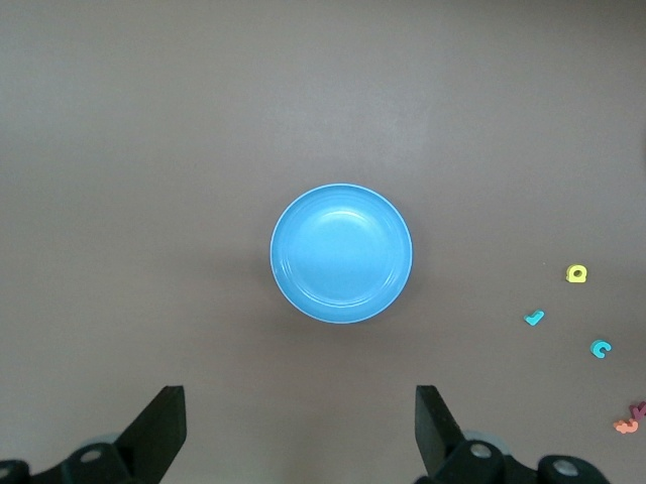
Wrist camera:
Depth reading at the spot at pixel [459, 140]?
Approximately 53.3 cm.
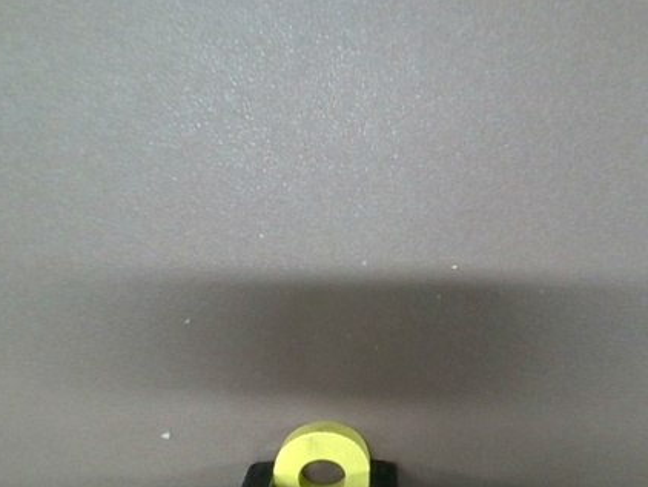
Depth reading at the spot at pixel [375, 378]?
Approximately 15.3 cm.
